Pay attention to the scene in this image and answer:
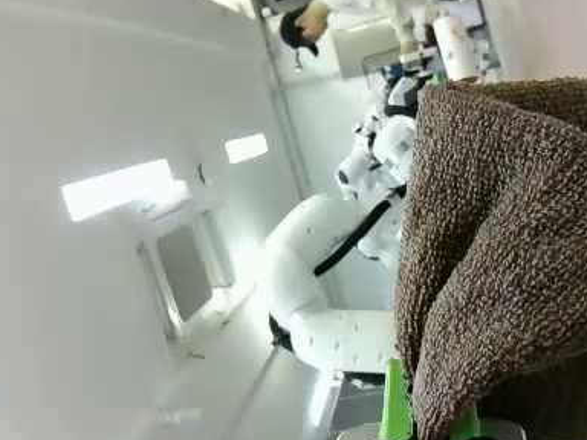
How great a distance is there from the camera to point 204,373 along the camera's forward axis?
3323 millimetres

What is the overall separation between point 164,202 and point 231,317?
38.34 inches

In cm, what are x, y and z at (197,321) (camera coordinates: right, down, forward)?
(-60.0, 63.3, 341.2)

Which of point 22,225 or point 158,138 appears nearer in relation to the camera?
point 22,225

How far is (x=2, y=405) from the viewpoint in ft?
6.13

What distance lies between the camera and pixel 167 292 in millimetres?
3117

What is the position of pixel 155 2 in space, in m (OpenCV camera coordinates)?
(-1.055, -1.644, 3.919)

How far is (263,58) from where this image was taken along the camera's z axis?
611.2cm

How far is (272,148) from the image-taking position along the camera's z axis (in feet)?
18.38

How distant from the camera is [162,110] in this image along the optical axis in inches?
144.76

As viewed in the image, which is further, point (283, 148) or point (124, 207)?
point (283, 148)

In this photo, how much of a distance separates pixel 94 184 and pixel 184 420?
1370 millimetres

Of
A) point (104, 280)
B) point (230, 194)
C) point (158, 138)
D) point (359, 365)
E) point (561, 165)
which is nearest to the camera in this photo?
point (561, 165)

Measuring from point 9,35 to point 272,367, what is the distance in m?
3.05

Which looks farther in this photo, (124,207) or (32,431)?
(124,207)

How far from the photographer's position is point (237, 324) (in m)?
3.92

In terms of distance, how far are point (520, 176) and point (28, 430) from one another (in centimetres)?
230.4

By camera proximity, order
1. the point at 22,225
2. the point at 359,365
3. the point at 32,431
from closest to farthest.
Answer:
the point at 359,365, the point at 32,431, the point at 22,225

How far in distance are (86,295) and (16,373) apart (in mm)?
609

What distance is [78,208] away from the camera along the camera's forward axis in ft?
8.69

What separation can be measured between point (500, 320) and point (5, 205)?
7.999 ft

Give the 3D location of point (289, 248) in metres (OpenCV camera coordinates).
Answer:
(-0.008, 0.056, 1.096)

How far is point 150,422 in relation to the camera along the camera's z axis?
268.1cm
